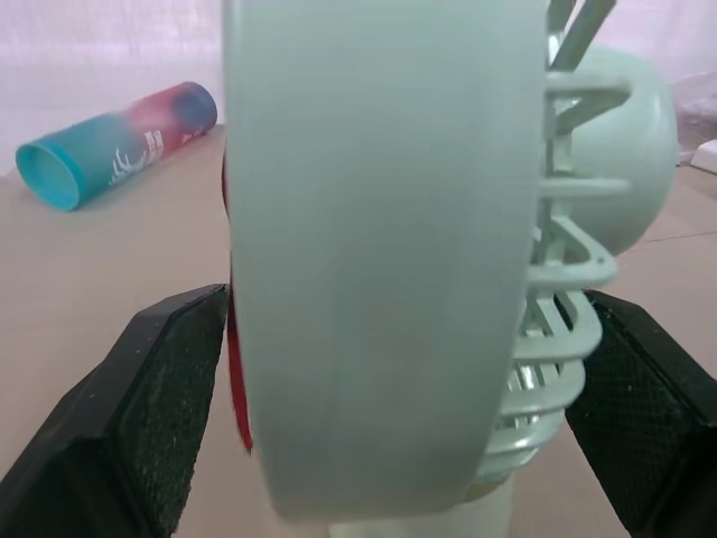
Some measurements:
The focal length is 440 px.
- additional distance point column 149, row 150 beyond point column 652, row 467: 39.6 cm
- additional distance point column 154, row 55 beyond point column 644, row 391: 57.1 cm
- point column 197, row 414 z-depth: 7.7 cm
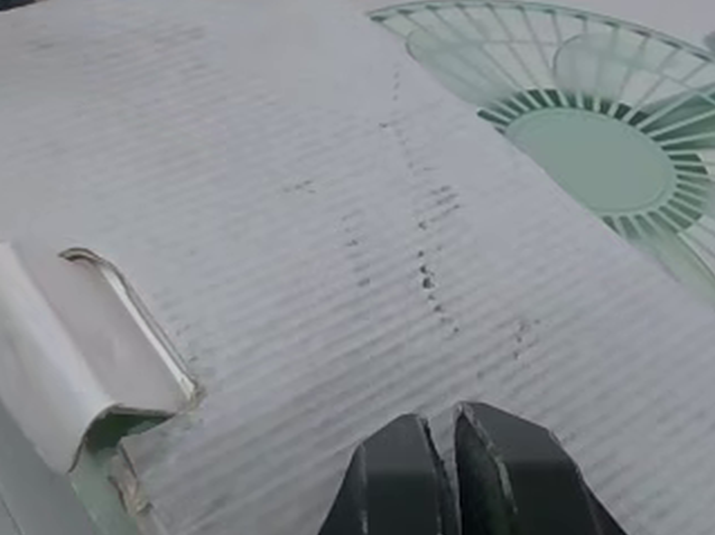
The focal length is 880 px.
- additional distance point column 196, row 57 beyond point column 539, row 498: 8.6 cm
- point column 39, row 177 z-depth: 13.0 cm
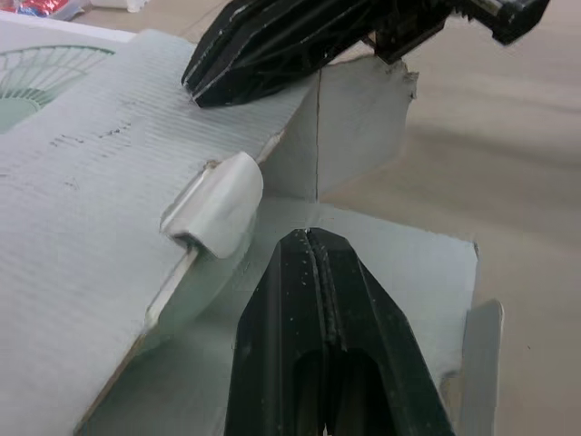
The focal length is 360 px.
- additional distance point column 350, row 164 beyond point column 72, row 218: 10.5 cm
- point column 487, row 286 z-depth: 16.3 cm
